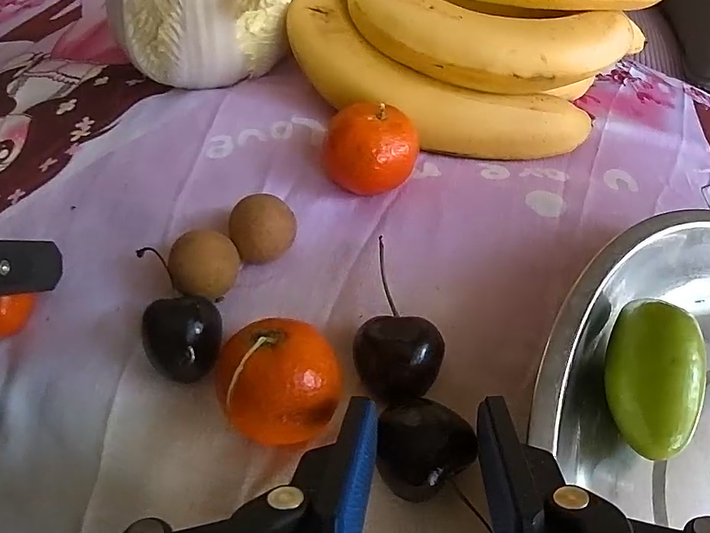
What does the dark cherry at (423, 443) measure across?
[A] 15 mm
[B] 27 mm
-> B
